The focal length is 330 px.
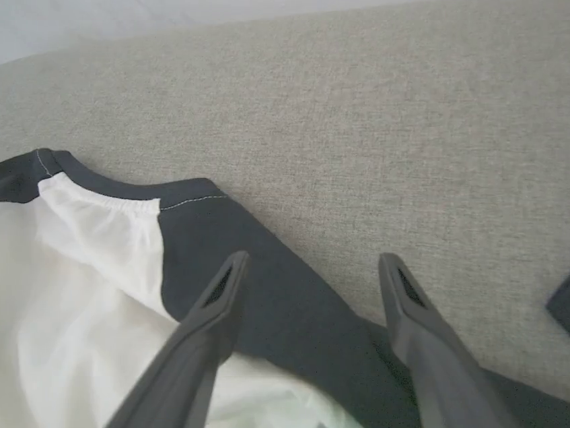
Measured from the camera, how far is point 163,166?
262 millimetres

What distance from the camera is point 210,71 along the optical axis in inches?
12.39

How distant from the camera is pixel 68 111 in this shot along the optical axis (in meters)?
0.353

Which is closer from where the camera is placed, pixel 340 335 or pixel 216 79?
pixel 340 335

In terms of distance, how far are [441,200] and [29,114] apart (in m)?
0.426

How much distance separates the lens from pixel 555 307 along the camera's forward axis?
0.454 ft

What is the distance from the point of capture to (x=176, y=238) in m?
0.209

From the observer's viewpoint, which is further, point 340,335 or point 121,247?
point 121,247

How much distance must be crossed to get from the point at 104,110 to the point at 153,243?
0.188 metres

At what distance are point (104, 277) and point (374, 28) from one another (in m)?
0.285

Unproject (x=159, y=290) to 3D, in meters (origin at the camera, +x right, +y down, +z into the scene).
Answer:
(-0.071, 0.044, 0.197)

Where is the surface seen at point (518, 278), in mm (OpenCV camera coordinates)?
(114, 31, 151)

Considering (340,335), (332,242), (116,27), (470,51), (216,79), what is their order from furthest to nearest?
1. (116,27)
2. (216,79)
3. (470,51)
4. (332,242)
5. (340,335)

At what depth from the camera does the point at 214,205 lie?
0.699ft

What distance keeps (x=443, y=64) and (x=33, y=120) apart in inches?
15.83

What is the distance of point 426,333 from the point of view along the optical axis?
7.5 centimetres

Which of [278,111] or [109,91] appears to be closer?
[278,111]

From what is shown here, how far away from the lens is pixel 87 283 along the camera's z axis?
0.225 m

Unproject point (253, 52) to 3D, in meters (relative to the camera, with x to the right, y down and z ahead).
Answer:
(-0.029, -0.149, 0.314)

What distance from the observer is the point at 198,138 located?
266 millimetres

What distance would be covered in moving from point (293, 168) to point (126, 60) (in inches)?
10.84

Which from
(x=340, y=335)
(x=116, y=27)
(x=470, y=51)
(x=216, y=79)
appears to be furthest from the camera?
(x=116, y=27)

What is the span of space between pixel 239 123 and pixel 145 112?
0.103 meters
